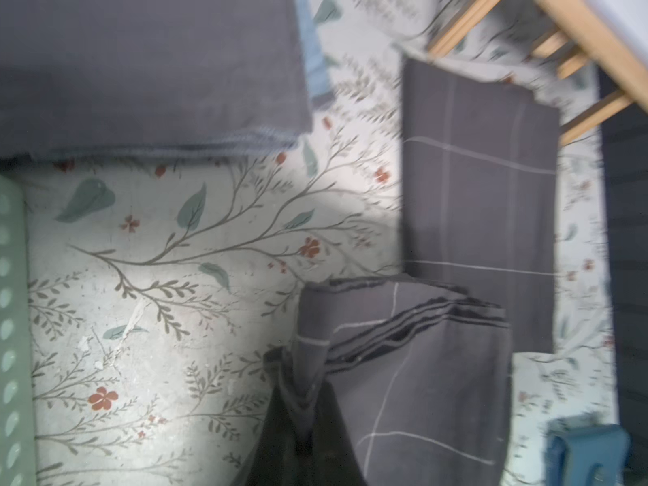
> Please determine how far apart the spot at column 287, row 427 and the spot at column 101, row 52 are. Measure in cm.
Best guess: 19.9cm.
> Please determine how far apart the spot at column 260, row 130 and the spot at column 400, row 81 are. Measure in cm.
Best guess: 15.4cm.
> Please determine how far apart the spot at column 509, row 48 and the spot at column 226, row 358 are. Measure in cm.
Best guess: 40.5cm.
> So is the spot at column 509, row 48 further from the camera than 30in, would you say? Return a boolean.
false
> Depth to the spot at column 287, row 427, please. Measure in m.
Maybe 0.071m.
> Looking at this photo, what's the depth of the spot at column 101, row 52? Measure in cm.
Around 14.1cm.
